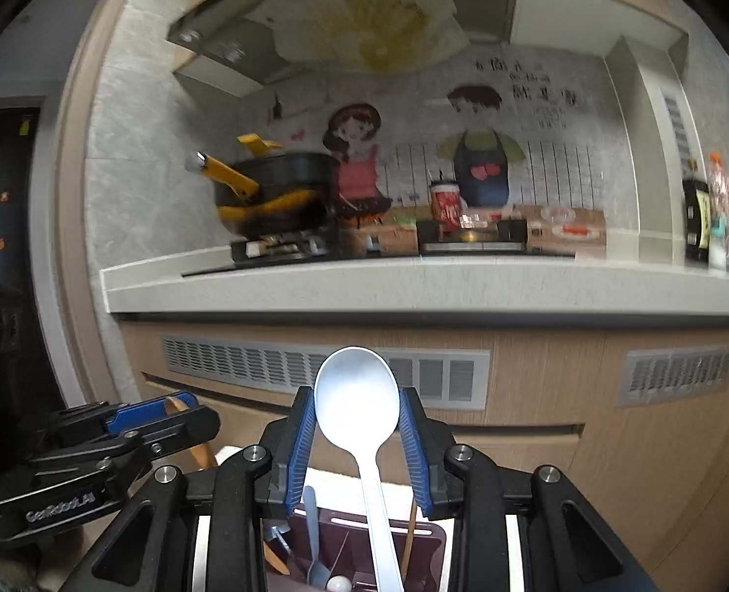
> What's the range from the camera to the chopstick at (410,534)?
21.1 centimetres.
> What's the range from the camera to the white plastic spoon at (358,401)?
12.0 centimetres.
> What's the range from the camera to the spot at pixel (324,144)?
89.9 centimetres.
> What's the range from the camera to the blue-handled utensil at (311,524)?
22.8 centimetres.
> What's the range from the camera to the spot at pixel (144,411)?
13.2 centimetres.
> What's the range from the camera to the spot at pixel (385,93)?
80.3 centimetres.
